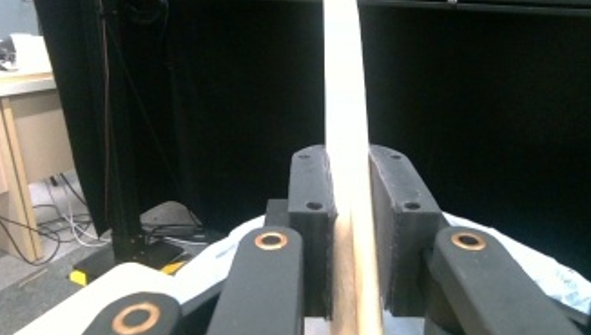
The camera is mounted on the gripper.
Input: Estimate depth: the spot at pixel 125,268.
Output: 0.651 meters
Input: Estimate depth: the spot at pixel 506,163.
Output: 1.007 meters
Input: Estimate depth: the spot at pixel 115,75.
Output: 1.357 meters
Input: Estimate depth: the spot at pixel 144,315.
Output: 0.060 meters
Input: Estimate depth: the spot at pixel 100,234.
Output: 1.575 meters
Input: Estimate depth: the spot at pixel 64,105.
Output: 1.315 meters
